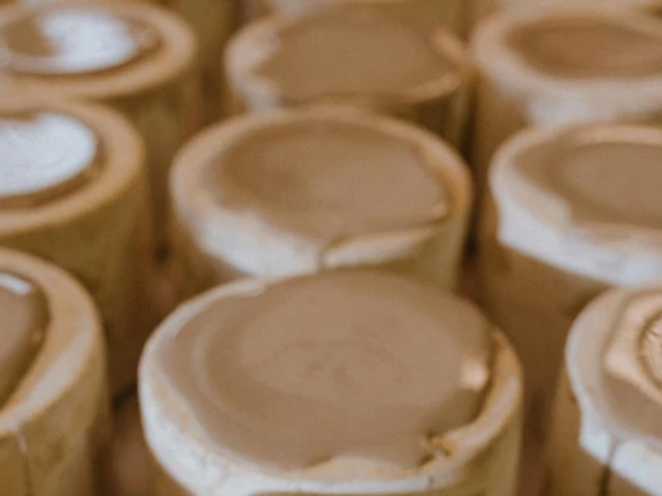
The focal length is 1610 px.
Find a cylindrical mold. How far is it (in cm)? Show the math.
Position in the image: (358, 359)
Edges: (150, 347), (514, 474)
Size in the image = √((514 − 150)² + (474 − 347)²) = 386 px
Actual size ≈ 15.0 cm
Depth = focal length × actual size ÷ size in the image = 1610 × 15.0 ÷ 386 = 62.6 cm
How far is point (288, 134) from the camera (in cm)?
80.0
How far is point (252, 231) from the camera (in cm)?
72.3
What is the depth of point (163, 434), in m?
0.618
